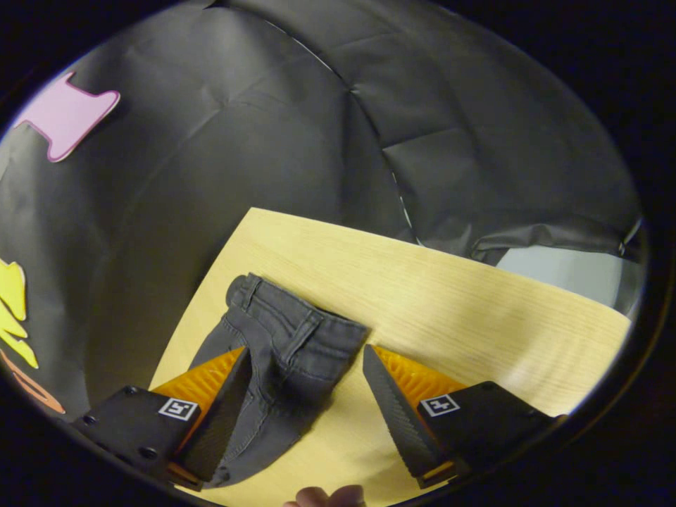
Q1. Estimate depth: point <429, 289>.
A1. 0.163 m.

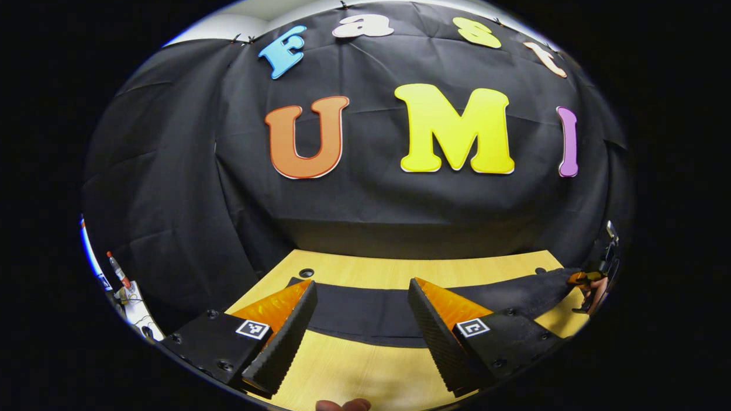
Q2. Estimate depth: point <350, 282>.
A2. 0.523 m.

